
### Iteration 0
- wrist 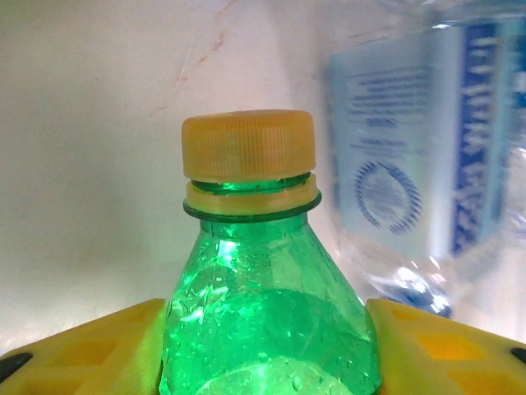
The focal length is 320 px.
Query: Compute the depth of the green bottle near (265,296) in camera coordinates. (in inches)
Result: 2.8in

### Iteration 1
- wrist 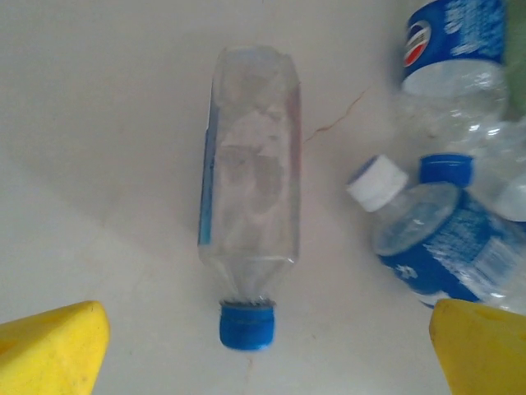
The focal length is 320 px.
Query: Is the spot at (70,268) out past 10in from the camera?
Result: No
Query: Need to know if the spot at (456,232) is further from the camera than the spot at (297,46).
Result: No
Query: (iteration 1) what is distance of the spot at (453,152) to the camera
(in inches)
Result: 7.9in
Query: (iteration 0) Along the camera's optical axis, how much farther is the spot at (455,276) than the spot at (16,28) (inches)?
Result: 1.6in
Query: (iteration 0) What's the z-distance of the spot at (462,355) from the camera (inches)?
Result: 2.7in
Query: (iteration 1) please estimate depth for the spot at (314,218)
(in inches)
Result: 8.6in
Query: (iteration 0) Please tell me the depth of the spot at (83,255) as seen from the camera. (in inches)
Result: 4.1in
